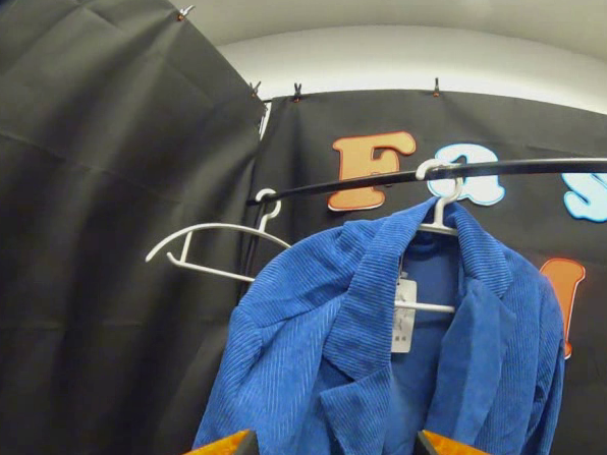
Query: Say whether point (106, 380) sits closer to the lens than point (508, 122) does. (yes/no)
Result: yes
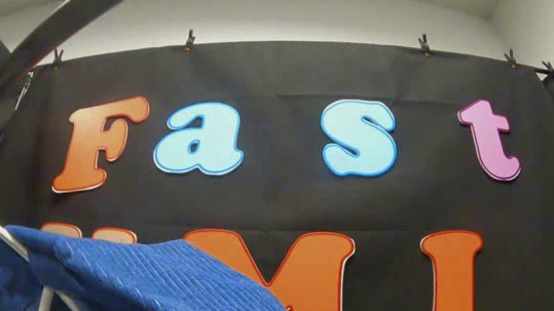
Query: Say whether point (229, 181) sits closer to the lens than point (94, 104) does. (yes/no)
Result: yes
